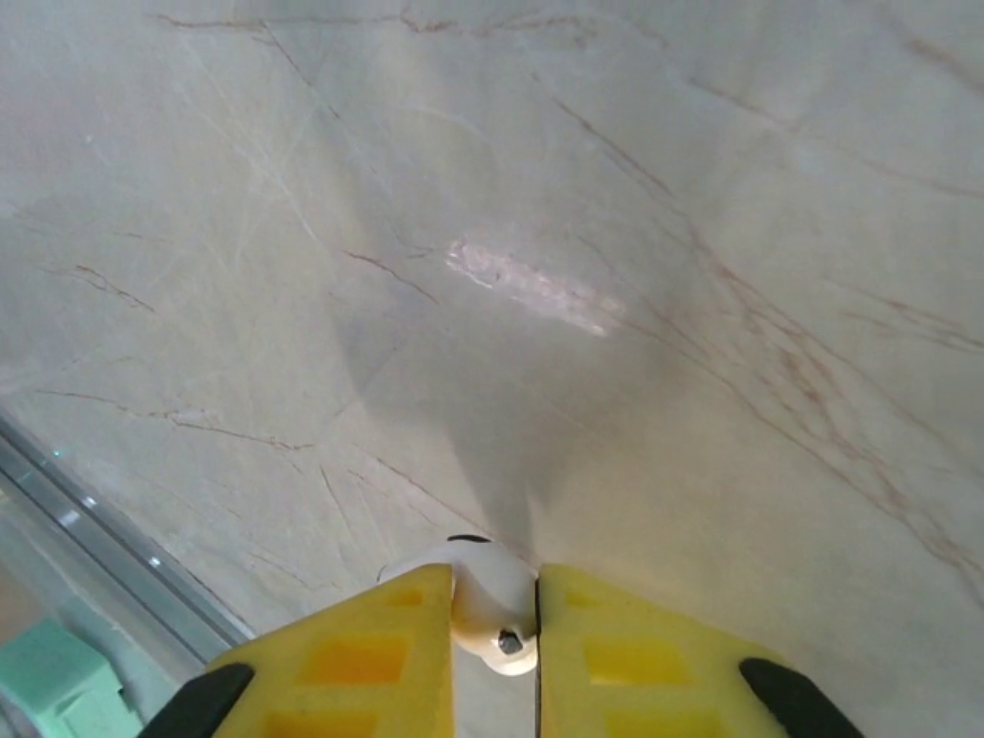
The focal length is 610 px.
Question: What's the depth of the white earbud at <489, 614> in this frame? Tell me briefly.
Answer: I'd say 9.2cm.

